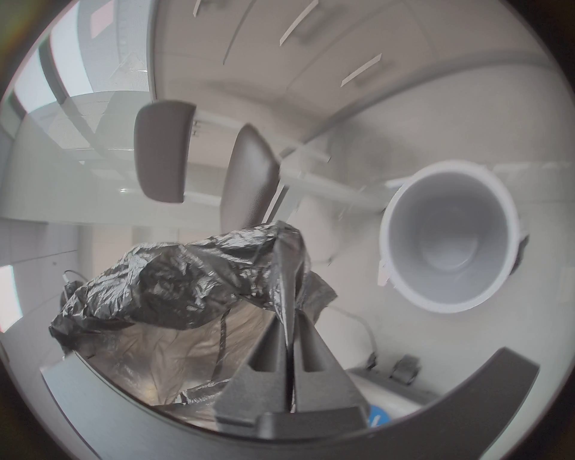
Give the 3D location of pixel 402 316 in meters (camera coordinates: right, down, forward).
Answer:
(0.371, 0.277, 0.391)

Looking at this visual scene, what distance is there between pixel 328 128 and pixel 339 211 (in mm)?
452

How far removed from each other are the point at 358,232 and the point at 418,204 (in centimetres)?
31.1

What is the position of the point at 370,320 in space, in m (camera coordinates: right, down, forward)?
(0.304, 0.334, 0.485)

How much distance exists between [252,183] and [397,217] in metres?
0.286

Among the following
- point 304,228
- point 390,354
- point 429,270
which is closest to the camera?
point 429,270

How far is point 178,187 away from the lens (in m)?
0.511

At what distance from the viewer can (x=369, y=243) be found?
52.6cm

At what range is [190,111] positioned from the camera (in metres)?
0.352

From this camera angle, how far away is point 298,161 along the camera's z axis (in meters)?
0.916

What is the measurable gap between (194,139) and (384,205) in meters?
0.938

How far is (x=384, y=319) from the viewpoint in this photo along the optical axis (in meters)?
0.439

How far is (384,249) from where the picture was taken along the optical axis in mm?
257

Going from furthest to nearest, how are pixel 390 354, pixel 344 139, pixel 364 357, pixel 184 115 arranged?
1. pixel 344 139
2. pixel 364 357
3. pixel 390 354
4. pixel 184 115

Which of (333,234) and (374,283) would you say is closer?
(374,283)

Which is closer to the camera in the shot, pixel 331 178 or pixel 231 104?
pixel 231 104

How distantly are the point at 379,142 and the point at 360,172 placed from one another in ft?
0.469

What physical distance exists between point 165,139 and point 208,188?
25.63 inches

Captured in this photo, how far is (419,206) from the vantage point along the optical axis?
0.268m

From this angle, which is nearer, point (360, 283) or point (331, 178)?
point (360, 283)

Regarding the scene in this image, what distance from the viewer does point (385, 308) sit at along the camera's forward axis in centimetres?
44.5

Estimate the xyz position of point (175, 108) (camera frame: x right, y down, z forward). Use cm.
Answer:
(-33.8, -36.6, 32.5)

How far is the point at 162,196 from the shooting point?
20.07 inches
